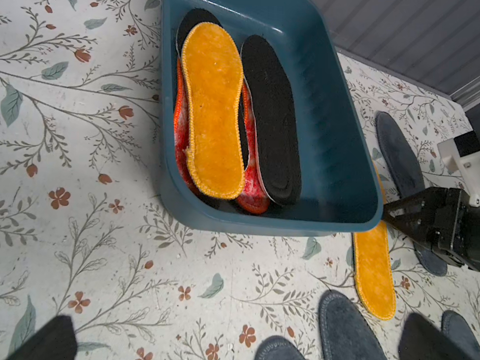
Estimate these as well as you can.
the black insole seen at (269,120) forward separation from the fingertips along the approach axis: 12 in
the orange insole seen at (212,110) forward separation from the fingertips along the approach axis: 10 in
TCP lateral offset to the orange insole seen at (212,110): Left: 1 in
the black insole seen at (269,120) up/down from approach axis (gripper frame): Down: 3 in
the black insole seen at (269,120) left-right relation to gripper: Right
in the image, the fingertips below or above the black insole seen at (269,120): Below
